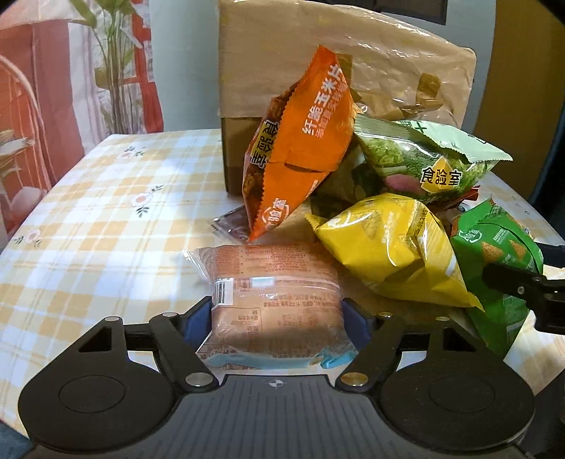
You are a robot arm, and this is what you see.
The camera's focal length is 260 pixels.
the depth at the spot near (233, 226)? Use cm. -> The camera is separated from the spot near (233, 226) by 24.9 centimeters.
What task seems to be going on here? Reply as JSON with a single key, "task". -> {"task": "handling packets on a table beside a cardboard box"}
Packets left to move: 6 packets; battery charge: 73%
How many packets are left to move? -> 6 packets
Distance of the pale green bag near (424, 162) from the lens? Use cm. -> In this image, the depth of the pale green bag near (424, 162) is roughly 17.0 centimeters.
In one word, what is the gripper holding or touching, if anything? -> Nothing
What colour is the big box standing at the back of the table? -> The big box is brown.
